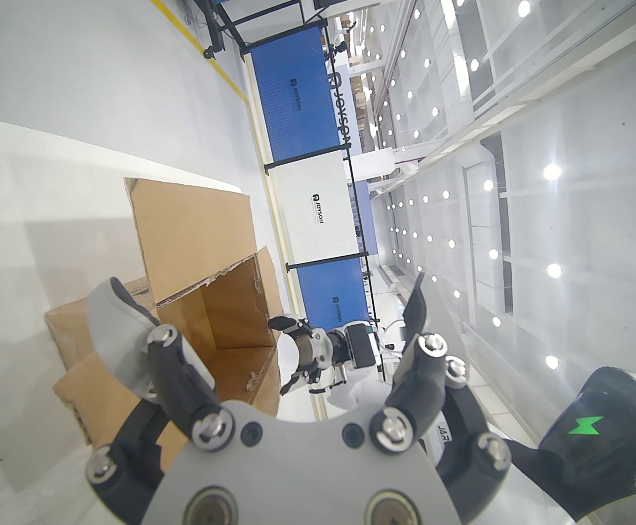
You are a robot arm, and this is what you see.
range to the spot at pixel column 341, row 173 ... 3.02 m
depth reading for the box near column 198, row 258 ... 0.30 m
the spot at pixel column 492, row 275 depth ... 4.74 m
closer to viewer the spot at pixel column 472, row 253 vs the spot at pixel column 256, row 115 ... the spot at pixel column 256, row 115
range to the spot at pixel column 536, row 246 ... 3.69 m
the spot at pixel column 542, row 119 depth estimate ... 3.22 m
the spot at pixel column 338, row 98 distance to camera ... 2.84 m
